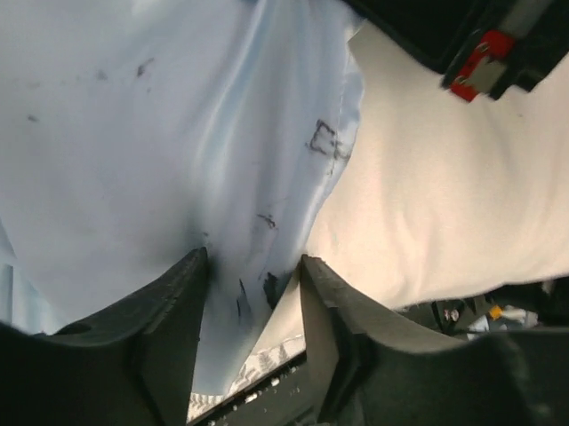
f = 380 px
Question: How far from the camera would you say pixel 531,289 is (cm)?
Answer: 39.8 cm.

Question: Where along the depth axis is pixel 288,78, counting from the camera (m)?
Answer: 0.147 m.

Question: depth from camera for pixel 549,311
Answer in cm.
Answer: 37.2 cm.

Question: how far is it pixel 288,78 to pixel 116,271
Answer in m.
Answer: 0.106 m.

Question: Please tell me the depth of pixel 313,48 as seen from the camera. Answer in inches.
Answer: 5.6 in.

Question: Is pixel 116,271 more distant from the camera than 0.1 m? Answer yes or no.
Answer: Yes.

